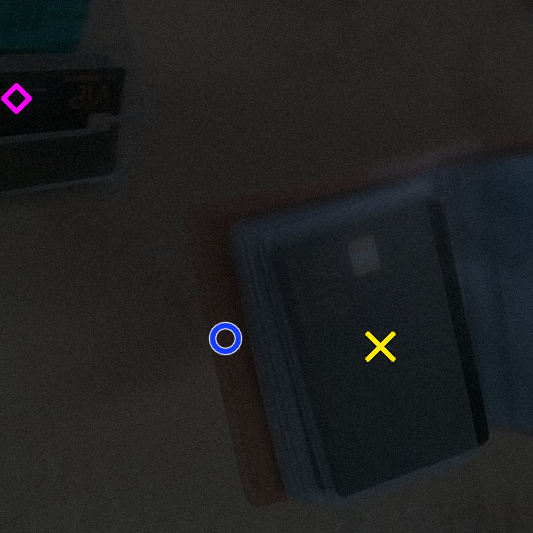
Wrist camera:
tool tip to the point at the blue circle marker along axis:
75 millimeters
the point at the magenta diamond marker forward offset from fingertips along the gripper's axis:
162 millimeters
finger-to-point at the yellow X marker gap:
100 millimeters
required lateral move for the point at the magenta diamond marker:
Left
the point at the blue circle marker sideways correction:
6 millimeters to the left
